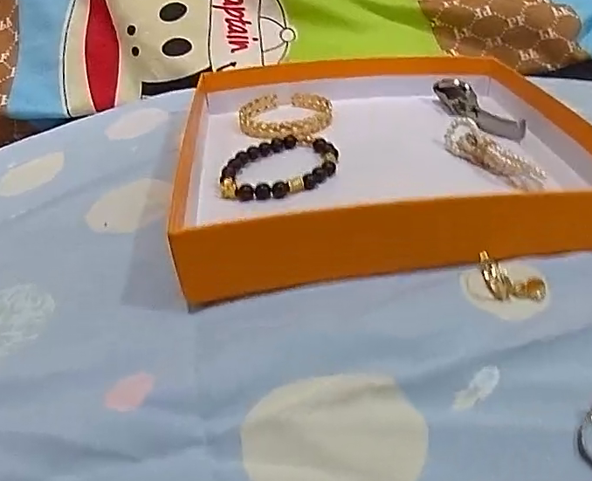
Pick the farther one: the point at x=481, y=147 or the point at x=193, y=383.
the point at x=481, y=147
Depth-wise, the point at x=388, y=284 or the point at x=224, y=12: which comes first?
the point at x=388, y=284
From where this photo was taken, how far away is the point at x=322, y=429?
14.8 cm
